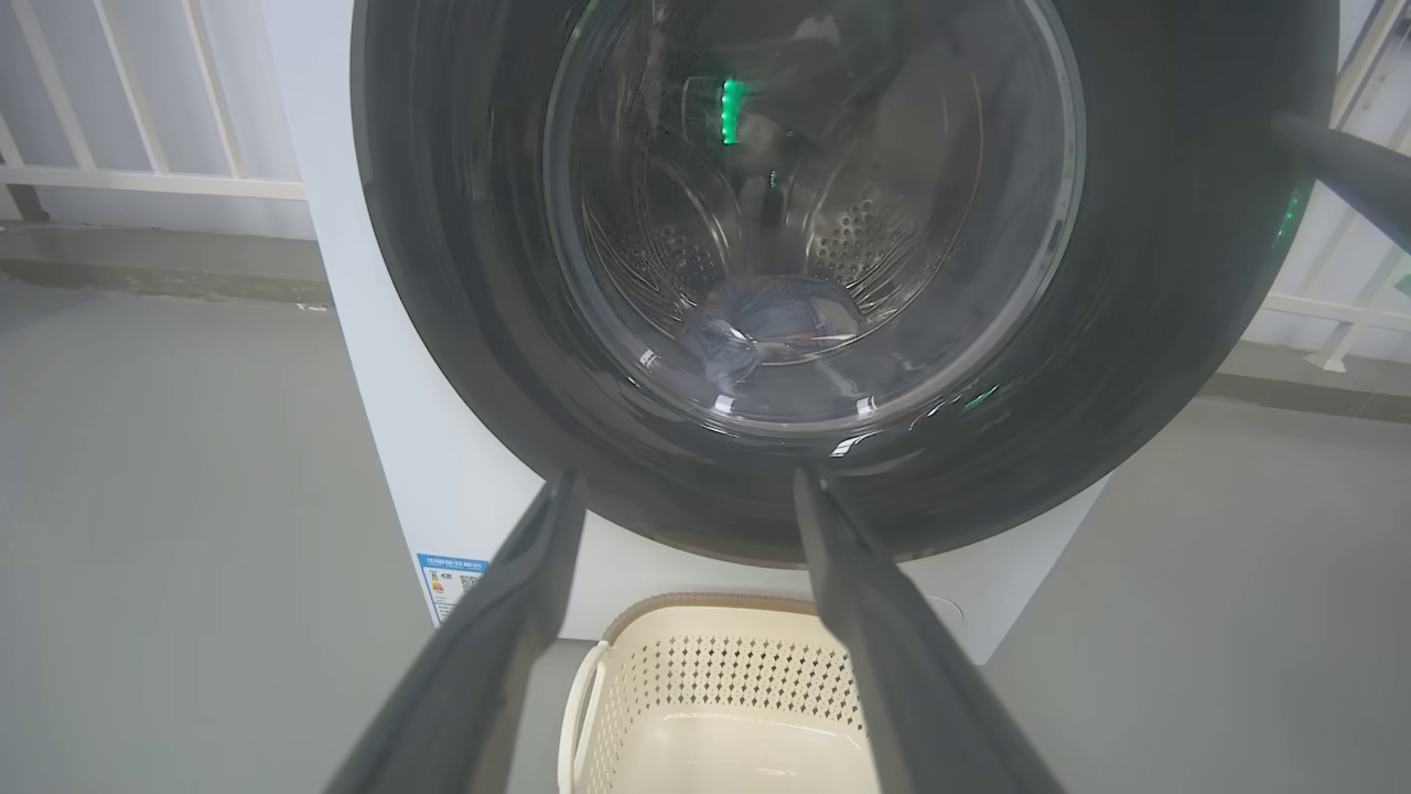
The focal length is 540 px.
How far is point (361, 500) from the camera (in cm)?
73.1
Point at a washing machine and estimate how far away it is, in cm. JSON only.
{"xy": [580, 200], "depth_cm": 33.9}
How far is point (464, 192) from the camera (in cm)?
30.7
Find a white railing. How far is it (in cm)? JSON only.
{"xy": [154, 180], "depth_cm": 109.7}
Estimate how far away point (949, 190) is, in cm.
32.2
